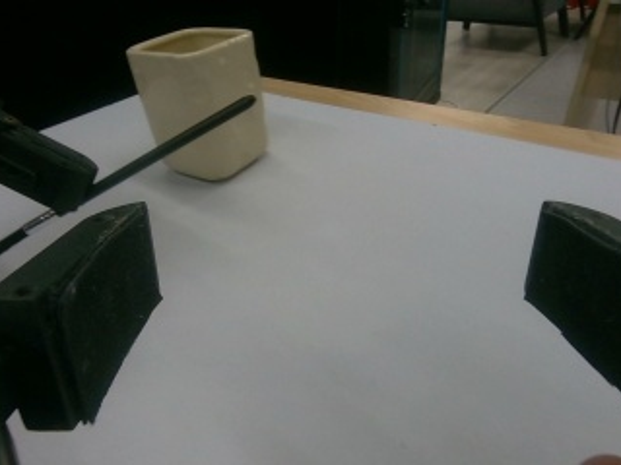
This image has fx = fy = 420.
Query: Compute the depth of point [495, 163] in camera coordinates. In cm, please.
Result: 35.7 cm
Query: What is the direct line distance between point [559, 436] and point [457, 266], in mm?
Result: 109 mm
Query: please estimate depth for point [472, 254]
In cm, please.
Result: 26.8 cm
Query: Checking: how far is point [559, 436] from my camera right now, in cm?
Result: 17.3 cm
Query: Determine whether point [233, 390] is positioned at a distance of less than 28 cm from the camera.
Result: yep
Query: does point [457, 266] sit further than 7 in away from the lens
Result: yep
